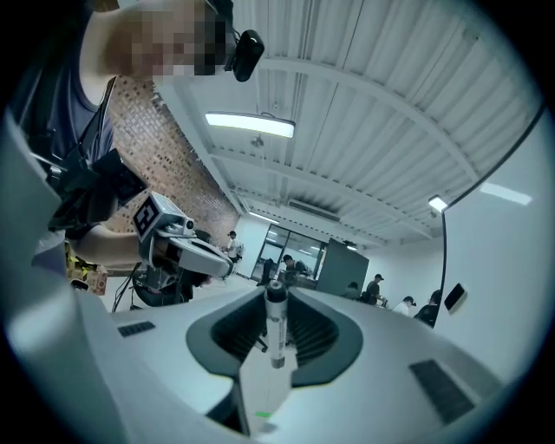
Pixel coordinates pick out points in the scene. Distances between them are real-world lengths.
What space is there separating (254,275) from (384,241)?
4.96 meters

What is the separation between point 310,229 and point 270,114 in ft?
13.06

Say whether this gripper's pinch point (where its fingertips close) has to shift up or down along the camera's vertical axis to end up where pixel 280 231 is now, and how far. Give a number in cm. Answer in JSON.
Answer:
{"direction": "down", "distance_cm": 43.0}

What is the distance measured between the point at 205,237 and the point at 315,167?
6.979 feet

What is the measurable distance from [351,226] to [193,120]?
5033 millimetres

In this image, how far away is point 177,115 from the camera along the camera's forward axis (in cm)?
140.6

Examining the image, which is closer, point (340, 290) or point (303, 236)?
point (340, 290)

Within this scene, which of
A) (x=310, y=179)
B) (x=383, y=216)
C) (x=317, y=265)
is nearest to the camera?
(x=310, y=179)

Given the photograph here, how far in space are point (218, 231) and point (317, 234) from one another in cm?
351.7

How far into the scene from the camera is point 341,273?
1.65 metres

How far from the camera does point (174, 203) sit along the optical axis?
210.6cm

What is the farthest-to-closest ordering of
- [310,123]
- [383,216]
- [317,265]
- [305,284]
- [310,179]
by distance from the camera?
[317,265] → [383,216] → [310,179] → [305,284] → [310,123]

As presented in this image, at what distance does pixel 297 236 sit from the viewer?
4.67m

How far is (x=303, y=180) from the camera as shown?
8.026 ft

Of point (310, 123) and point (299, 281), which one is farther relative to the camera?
point (299, 281)

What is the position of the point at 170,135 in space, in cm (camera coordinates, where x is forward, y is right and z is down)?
(148.5, -166.6, -129.3)

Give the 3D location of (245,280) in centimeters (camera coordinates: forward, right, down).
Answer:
(448.6, -116.8, 228.3)

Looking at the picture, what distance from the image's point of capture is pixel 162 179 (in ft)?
5.51

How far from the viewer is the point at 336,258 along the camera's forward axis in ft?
5.28

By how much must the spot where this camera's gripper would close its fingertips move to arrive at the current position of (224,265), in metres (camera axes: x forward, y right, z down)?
(0.065, -0.068, 0.014)

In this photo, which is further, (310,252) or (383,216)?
(310,252)

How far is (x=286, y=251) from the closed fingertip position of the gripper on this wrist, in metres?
4.65

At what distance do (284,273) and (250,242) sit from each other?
331.6 centimetres

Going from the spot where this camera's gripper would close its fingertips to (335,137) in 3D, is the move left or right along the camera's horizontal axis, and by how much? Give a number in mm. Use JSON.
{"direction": "right", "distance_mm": 812}

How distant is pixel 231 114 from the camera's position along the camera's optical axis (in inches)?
49.88

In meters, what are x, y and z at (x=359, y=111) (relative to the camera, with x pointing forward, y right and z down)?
(1.099, 0.941, -1.234)

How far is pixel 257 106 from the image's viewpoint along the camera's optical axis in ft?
4.33
